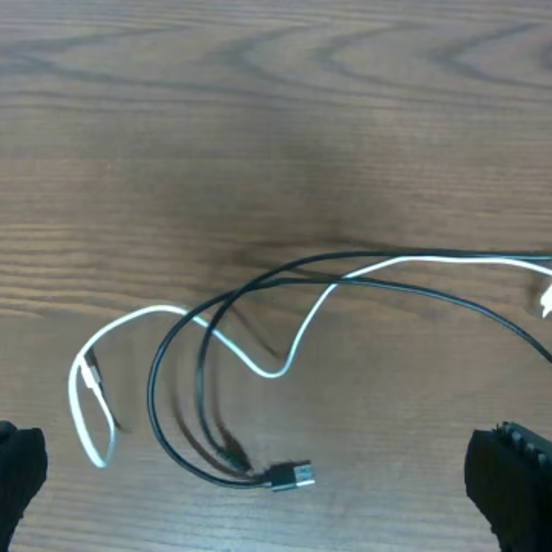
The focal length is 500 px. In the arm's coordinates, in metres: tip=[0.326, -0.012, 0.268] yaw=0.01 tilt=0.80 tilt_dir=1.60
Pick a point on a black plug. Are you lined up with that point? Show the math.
Black plug: pixel (292, 476)
Spot straight below the gripper: (264, 455)
Error right in the image ≈ 0.020 m
Error up in the image ≈ -0.013 m
Image right, in the arm's axes = (cos(yaw), sin(yaw)) = (cos(0.01), sin(0.01)) = (1.000, 0.010)
Image up, in the arm's axes = (-sin(yaw), cos(yaw)) = (-0.010, 1.000)
Move = error right · image right + error up · image up = 0.020 · (1.000, 0.010) + (-0.013) · (-0.010, 1.000) = (0.020, -0.013) m
Goal = tip + move = (0.326, -0.012) + (0.020, -0.013) = (0.346, -0.025) m
Distance to move = √(0.020² + (-0.013)²) = 0.024 m
Lined up (within 0.02 m)? 0.024 ≥ 0.02, so no
